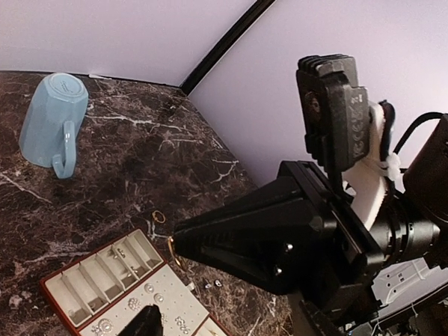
Please determine whether the jewelry box at pixel (96, 295) exceeds 50 cm in straight-line distance from the gripper's fingertips.
1. No
2. Yes
1
What lateral direction should the gripper take to retreat from the blue mug?
1. left
2. right
2
To land on the blue mug, should the jewelry box at pixel (96, 295) move up or down on screen?
1. down
2. up
2
